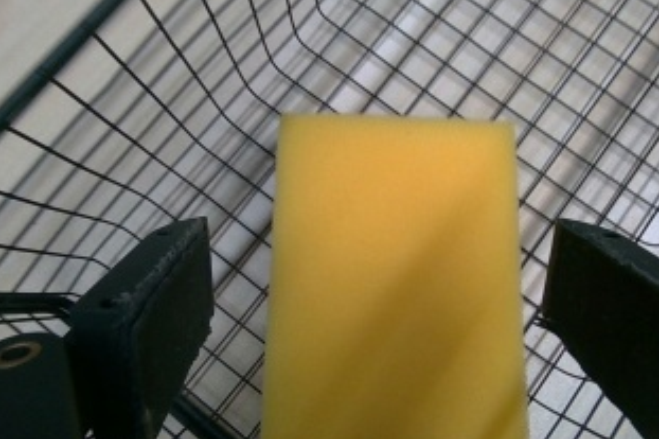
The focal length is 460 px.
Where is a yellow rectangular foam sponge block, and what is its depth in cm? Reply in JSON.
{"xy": [397, 389], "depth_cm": 11.6}
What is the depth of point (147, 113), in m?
0.165
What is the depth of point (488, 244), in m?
0.123
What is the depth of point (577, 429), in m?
0.148
